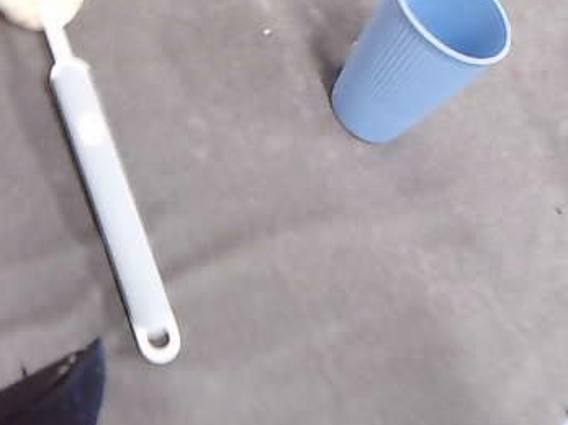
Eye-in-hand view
**Suppose each object is pasted where the other one was. Is the ribbed blue plastic cup now to the left or right of the grey handle?
a. right
b. left**
b. left

**If the arm on the image's left takes whichever of the two is further left, which does it take, the grey handle or the ribbed blue plastic cup?
a. the grey handle
b. the ribbed blue plastic cup**
a. the grey handle

